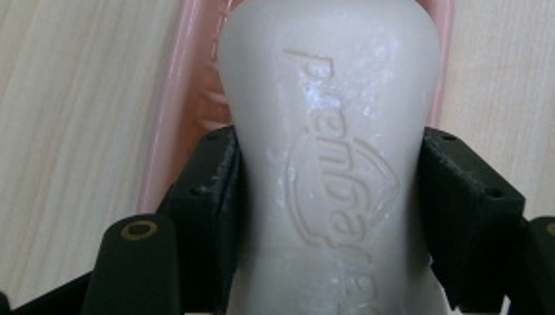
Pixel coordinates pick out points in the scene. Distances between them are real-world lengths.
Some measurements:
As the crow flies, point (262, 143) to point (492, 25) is 12.8 centimeters.
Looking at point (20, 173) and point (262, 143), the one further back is point (20, 173).
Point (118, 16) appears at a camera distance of 16.4 centimeters.
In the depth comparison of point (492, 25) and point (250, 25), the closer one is point (250, 25).
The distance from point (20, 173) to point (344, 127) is 14.5 centimeters.
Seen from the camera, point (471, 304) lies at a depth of 7.3 centimeters.
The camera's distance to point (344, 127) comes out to 7.2 centimeters.
